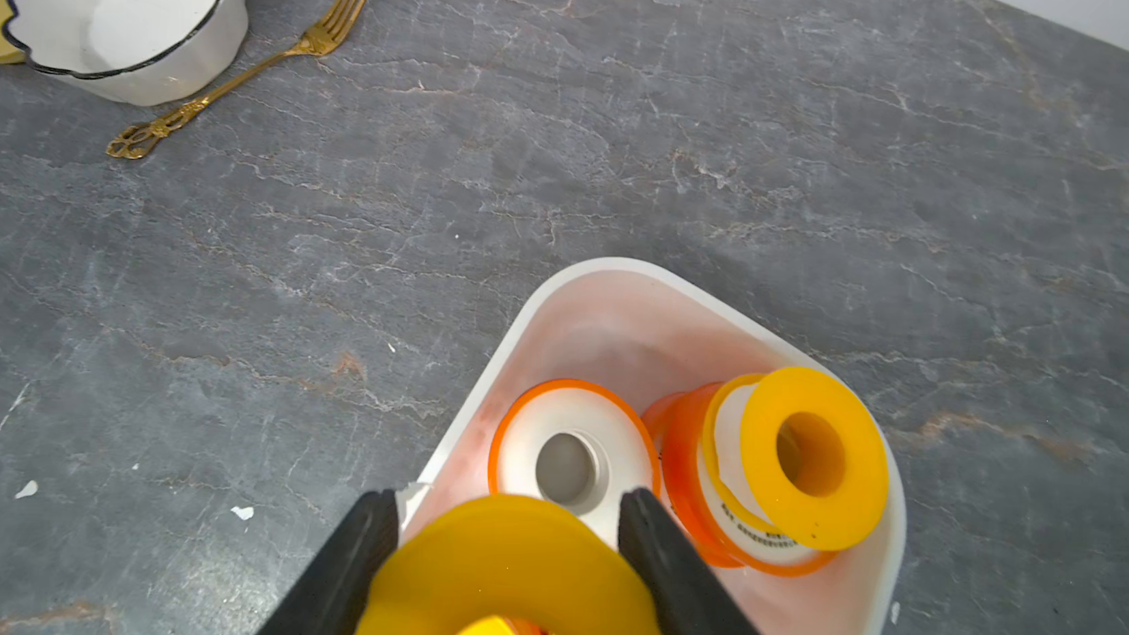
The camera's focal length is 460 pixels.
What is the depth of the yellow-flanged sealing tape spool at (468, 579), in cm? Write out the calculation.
Physical size ≈ 4.4 cm
Endpoints: (375, 579), (639, 579)
Size in pixels = 639 − 375 = 264 px
Depth = focal length × physical size / size in pixels = 460 × 4.4 / 264 = 7.7 cm
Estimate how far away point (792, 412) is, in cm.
17.3
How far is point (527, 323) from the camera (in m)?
0.196
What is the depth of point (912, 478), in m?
0.234
